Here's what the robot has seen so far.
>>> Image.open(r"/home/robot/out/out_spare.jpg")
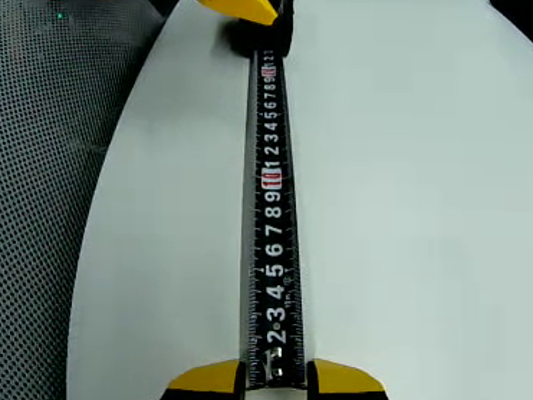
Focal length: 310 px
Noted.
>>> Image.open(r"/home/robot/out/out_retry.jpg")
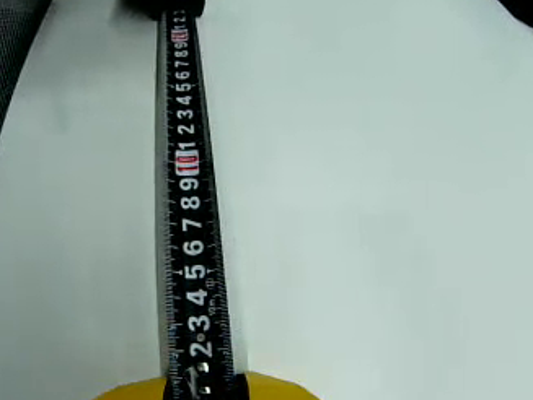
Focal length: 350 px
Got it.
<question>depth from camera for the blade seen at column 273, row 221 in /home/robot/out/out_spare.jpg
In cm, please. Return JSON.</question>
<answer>{"estimate_cm": 15.2}</answer>
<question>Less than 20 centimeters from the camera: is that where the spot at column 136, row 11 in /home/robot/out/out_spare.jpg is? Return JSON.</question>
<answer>{"estimate": false}</answer>
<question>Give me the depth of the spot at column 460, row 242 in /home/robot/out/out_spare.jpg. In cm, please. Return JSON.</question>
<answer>{"estimate_cm": 15.3}</answer>
